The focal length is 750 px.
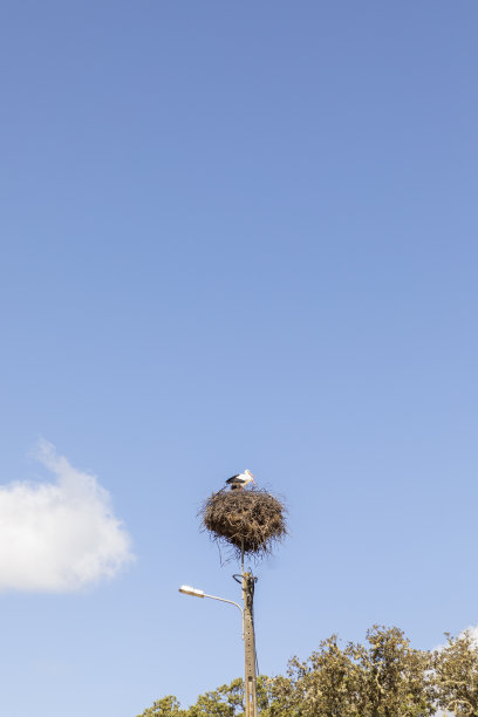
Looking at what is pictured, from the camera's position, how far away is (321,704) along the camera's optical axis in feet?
87.0

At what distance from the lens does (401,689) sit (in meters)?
26.1

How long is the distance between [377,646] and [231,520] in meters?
8.35

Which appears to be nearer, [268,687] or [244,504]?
[244,504]

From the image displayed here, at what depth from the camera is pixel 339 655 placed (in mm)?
26375

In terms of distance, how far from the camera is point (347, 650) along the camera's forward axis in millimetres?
26406

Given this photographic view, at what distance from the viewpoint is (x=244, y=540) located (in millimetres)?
22094

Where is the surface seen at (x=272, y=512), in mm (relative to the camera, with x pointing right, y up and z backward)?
(992, -4576, -22250)

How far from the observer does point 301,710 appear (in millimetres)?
30172

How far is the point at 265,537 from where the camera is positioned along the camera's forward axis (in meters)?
21.9

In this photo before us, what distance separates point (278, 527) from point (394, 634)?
23.6 feet

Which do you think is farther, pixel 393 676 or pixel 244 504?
pixel 393 676

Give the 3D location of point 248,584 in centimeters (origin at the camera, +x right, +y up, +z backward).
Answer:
(26, -590, -1959)

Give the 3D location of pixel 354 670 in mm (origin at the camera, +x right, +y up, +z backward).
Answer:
(3995, -10810, -25938)

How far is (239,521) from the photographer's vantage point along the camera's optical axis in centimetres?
2177

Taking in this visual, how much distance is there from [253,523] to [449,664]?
12329 millimetres

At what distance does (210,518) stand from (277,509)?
202cm

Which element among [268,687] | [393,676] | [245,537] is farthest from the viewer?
[268,687]

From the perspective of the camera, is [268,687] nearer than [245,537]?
No

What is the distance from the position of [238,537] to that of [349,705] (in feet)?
29.3

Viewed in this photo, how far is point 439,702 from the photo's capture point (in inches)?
1200

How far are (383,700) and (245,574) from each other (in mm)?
9909

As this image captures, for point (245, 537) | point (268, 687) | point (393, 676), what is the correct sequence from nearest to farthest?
point (245, 537), point (393, 676), point (268, 687)
